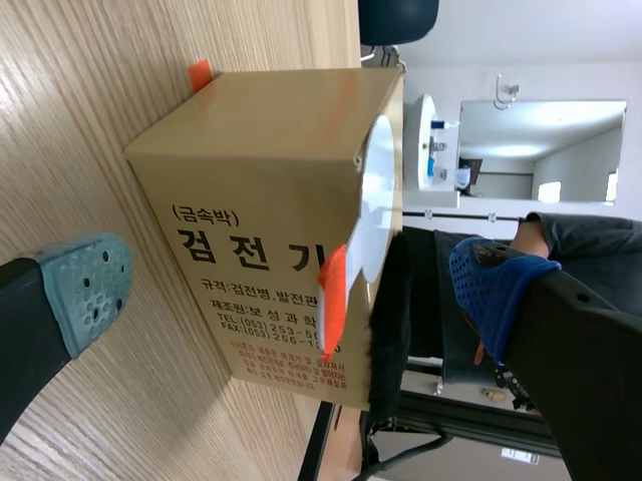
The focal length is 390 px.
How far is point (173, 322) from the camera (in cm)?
20.6
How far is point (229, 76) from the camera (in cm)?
21.6
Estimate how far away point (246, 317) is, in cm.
21.5
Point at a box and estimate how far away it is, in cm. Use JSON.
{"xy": [248, 172], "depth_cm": 14.9}
